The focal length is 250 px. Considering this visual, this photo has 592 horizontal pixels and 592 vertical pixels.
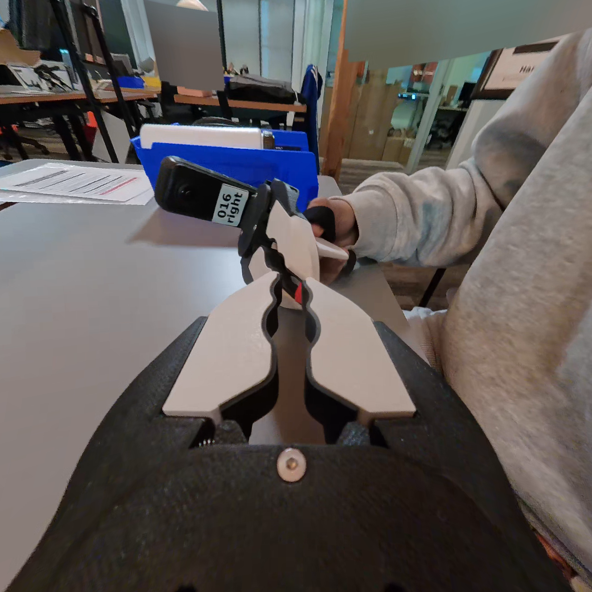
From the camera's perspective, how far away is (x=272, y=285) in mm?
116

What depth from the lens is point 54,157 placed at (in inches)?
120.81

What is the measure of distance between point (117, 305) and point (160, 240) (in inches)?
5.36

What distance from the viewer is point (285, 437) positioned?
169 millimetres

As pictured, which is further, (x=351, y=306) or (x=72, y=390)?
(x=72, y=390)

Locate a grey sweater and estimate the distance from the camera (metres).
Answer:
(496,256), 0.242 metres

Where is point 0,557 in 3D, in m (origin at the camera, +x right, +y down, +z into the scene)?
(-0.143, 0.127, 0.120)

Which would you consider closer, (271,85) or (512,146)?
(512,146)

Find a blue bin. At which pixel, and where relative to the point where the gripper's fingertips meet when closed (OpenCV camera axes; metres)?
(230, 166), offset (-0.103, -0.198, 0.254)

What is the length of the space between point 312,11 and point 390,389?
267.66 inches

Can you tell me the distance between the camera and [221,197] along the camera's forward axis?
23.8 centimetres

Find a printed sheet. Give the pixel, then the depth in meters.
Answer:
[73, 182], 0.505 meters

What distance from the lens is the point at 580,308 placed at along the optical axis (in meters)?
0.19

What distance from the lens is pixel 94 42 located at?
3.309 ft

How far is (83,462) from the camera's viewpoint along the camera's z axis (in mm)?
54

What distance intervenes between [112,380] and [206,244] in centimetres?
21.6

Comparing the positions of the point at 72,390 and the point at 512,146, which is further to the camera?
the point at 512,146

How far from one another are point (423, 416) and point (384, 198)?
0.911 ft

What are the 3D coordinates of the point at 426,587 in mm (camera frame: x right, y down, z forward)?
(19, 43, 37)

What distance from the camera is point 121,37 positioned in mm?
4010
